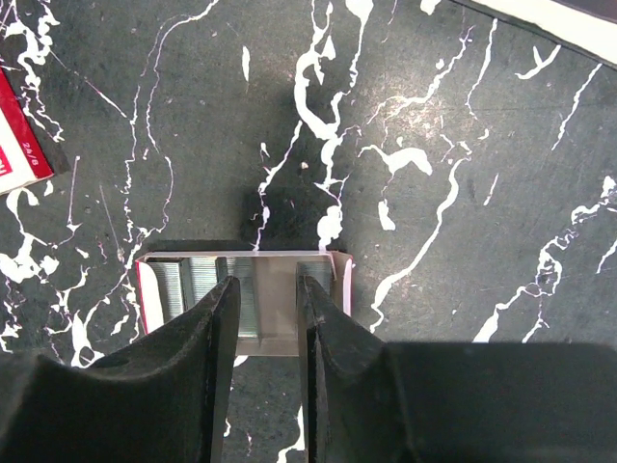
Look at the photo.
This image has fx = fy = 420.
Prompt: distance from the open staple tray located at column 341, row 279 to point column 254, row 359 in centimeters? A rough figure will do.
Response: 5 centimetres

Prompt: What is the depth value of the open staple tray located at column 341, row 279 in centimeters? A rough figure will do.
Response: 15 centimetres

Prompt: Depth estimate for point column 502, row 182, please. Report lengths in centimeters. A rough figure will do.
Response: 14 centimetres

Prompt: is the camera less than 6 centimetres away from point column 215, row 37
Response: No

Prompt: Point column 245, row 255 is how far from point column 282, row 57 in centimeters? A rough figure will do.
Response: 7 centimetres

